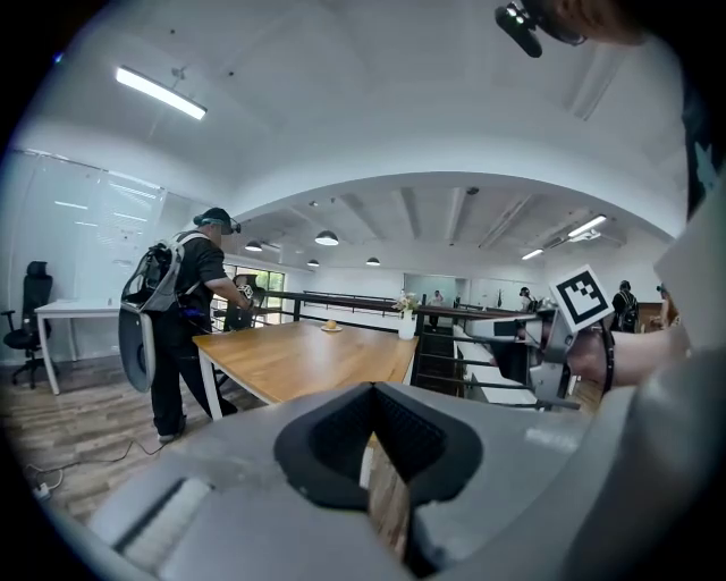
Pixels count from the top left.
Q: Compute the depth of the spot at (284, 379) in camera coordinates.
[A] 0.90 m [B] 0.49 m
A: B
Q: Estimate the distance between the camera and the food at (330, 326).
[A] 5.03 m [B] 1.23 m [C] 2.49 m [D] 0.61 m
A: B
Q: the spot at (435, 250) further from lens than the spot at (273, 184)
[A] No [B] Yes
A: B
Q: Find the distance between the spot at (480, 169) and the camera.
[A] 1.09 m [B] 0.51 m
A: A
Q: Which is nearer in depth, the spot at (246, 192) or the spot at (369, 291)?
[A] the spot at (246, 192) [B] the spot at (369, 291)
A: A
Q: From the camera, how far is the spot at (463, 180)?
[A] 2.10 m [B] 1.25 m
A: B
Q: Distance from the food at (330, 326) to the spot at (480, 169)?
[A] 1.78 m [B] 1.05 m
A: A
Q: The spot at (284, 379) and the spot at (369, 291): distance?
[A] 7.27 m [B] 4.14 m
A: A
